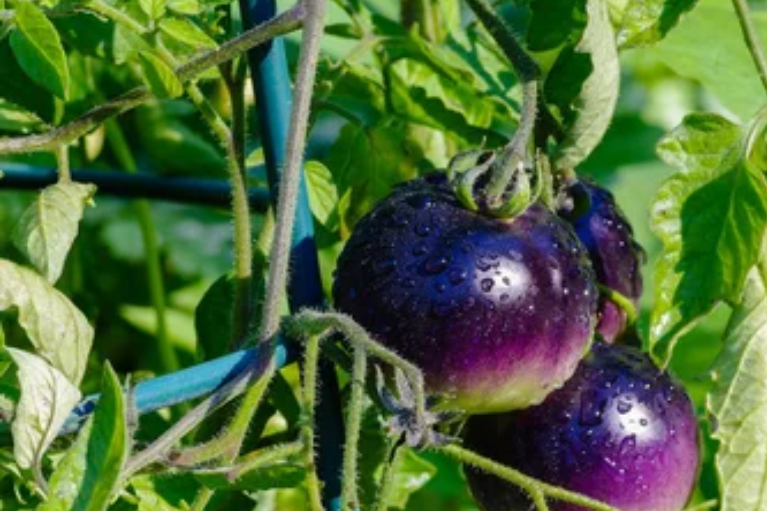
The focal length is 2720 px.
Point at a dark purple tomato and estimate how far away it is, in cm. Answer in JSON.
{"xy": [471, 295], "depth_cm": 59.7}
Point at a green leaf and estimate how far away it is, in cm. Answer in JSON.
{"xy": [756, 401], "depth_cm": 66.5}
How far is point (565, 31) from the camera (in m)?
0.637
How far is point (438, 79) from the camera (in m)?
0.724
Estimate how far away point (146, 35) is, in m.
0.632
